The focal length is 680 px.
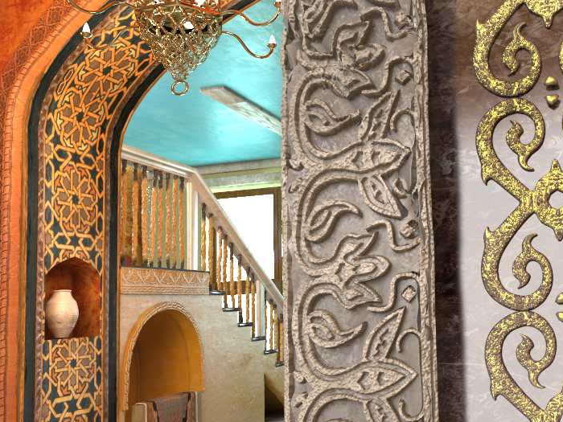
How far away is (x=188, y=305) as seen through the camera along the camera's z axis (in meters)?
7.58

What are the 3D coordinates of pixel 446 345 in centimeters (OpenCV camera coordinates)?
(26, 21, 106)

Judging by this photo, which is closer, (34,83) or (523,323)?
(523,323)

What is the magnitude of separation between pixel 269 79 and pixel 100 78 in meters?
3.18

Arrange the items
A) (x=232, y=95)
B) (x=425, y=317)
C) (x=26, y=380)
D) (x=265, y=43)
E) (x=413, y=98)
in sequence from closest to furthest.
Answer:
(x=425, y=317) → (x=413, y=98) → (x=26, y=380) → (x=265, y=43) → (x=232, y=95)

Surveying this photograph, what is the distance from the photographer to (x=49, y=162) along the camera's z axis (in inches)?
235

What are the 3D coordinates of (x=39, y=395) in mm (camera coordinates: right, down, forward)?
(-1752, 1407, 5647)

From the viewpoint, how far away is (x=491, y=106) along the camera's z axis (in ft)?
3.54

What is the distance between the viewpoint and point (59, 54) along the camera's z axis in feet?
19.0

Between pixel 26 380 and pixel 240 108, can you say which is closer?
pixel 26 380

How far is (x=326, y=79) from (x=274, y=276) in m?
12.4

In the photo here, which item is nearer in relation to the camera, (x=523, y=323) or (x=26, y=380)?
(x=523, y=323)

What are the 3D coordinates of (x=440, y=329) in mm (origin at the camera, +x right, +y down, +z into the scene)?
(254, 189, 1065)

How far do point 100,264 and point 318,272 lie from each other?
558 cm

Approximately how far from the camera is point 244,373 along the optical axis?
336 inches

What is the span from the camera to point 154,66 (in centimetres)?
654

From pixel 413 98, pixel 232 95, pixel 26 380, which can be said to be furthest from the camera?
pixel 232 95

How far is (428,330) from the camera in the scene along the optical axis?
97cm

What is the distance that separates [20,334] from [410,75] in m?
5.06

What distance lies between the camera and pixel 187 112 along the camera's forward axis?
1053 cm

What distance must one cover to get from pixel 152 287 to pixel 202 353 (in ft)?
3.67

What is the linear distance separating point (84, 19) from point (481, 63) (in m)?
5.01

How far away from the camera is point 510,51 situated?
107 centimetres
